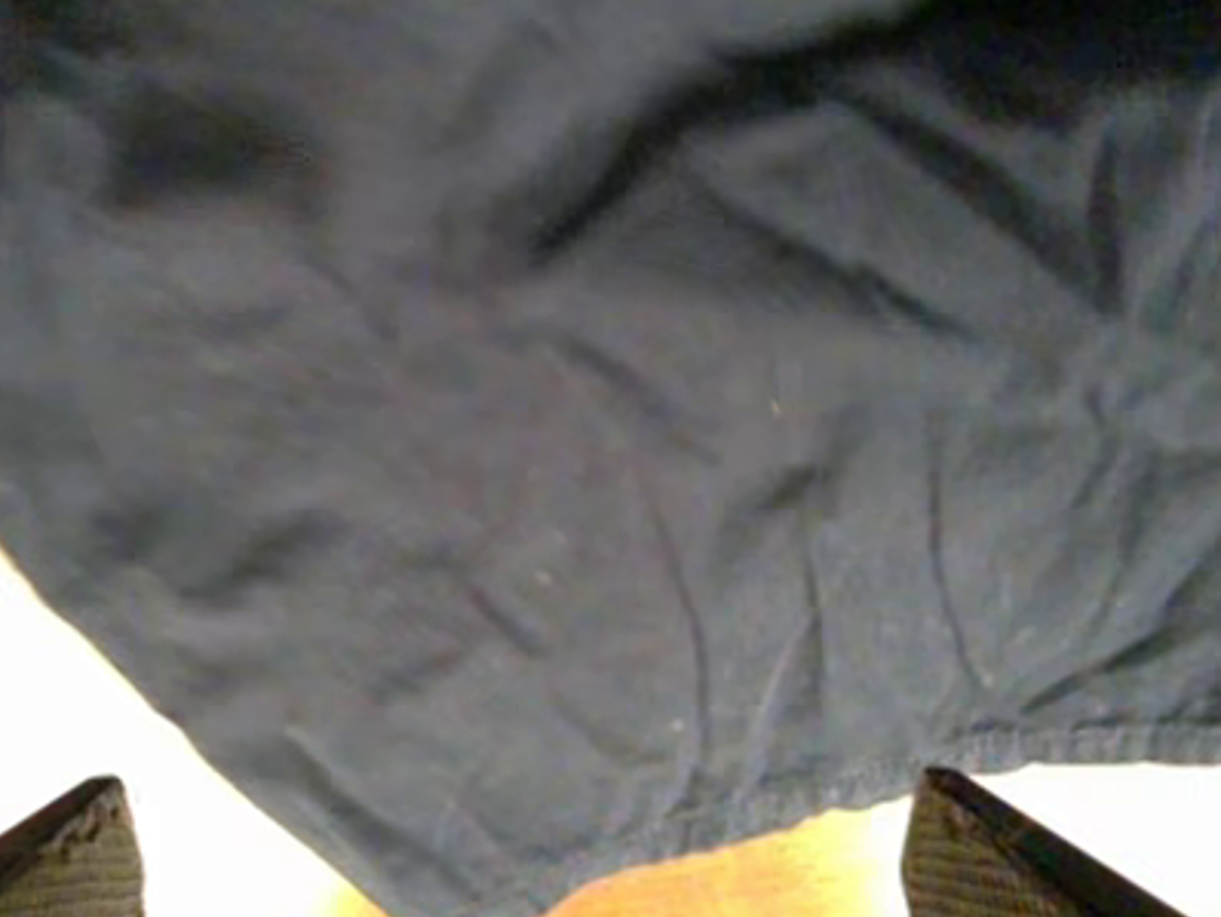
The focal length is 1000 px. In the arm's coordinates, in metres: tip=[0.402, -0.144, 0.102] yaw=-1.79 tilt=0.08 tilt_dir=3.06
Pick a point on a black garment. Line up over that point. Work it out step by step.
Black garment: at (688, 369)
Going straight down, the gripper lands at: (522, 356)
Offset right in the image ≈ 0.032 m
Offset up in the image ≈ -0.002 m
Image right, in the arm's axes = (cos(yaw), sin(yaw)) = (cos(-1.79), sin(-1.79)) = (-0.217, -0.976)
Image up, in the arm's axes = (-sin(yaw), cos(yaw)) = (0.976, -0.217)
Move = offset right × image right + offset up × image up = 0.032 × (-0.217, -0.976) + (-0.002) × (0.976, -0.217) = (-0.009, -0.031) m
Goal = tip + move = (0.402, -0.144) + (-0.009, -0.031) = (0.393, -0.175) m
Distance to move = √((-0.009)² + (-0.031)²) = 0.032 m
Lined up before moving (within 0.02 m)? 0.032 ≥ 0.02, so no
